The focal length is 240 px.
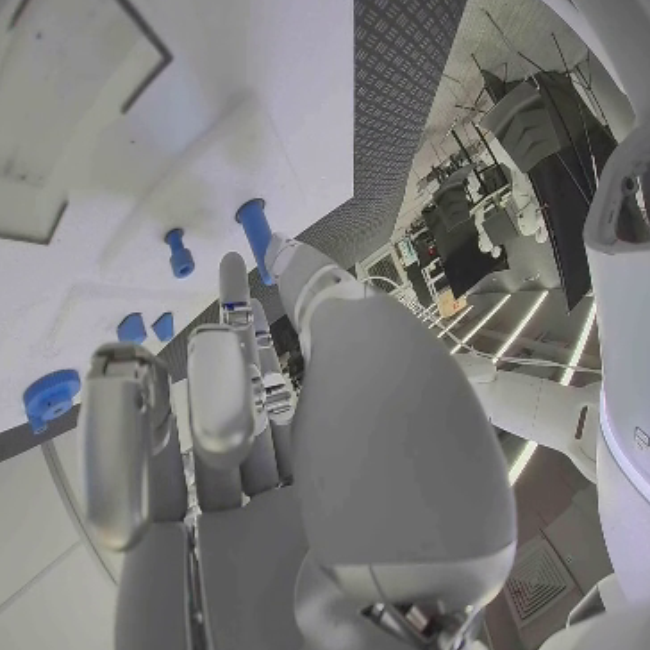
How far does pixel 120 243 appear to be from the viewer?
0.318 ft

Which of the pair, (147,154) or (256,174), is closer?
(147,154)

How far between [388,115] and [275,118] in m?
0.09

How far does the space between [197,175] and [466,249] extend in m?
2.75

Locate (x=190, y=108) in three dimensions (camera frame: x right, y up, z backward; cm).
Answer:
(-5.0, 6.7, -6.9)

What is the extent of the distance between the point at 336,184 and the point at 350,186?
2.6cm

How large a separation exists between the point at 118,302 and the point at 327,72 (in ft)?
0.56

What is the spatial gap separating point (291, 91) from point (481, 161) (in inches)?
105.61

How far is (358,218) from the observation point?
31.7 centimetres

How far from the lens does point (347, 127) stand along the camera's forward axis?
0.448ft

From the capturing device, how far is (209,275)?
0.19 m

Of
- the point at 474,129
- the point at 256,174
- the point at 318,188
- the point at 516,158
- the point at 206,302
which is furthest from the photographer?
the point at 474,129

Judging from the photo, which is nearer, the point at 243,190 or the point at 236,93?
the point at 236,93

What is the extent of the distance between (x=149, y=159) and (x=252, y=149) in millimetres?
51

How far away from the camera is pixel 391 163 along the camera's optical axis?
0.22 m

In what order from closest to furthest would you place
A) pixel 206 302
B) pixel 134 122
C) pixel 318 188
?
pixel 134 122 < pixel 318 188 < pixel 206 302

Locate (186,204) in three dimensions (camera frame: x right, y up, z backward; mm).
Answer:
(-73, 52, -109)

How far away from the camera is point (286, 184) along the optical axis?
15.3cm

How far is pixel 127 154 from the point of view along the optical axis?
2.58 inches

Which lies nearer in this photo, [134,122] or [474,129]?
[134,122]

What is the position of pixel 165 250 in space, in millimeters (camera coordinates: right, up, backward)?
(-98, 38, -127)

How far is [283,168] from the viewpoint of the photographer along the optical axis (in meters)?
0.14

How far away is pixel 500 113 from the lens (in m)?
0.91
